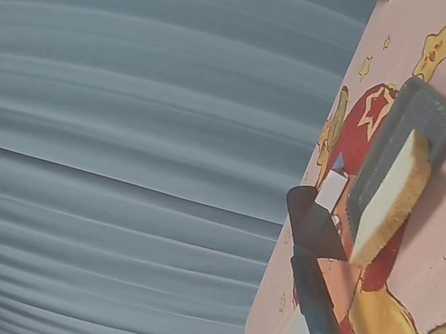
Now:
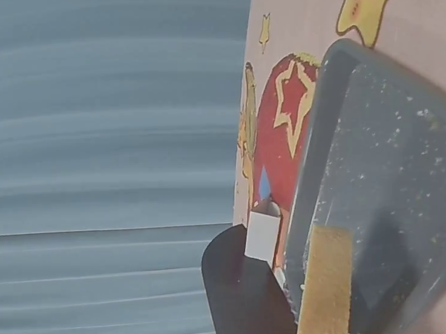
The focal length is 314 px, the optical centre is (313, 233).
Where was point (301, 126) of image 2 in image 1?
[379, 123]
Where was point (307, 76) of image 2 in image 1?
[390, 96]
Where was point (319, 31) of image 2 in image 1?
[403, 73]
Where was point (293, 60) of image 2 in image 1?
[383, 87]
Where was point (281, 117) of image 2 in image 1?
[365, 119]
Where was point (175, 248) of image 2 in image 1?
[217, 230]
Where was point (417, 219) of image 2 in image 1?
[429, 148]
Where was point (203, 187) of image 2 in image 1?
[259, 184]
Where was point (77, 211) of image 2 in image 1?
[147, 169]
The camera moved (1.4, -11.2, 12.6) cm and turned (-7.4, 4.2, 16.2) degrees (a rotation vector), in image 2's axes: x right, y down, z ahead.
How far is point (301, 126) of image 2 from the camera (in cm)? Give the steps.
In image 1: (379, 123)
Lens distortion: too large to triangulate
Estimated depth ~ 20.1 cm
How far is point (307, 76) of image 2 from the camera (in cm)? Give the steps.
In image 1: (390, 96)
Lens distortion: too large to triangulate
Estimated depth ~ 18.6 cm
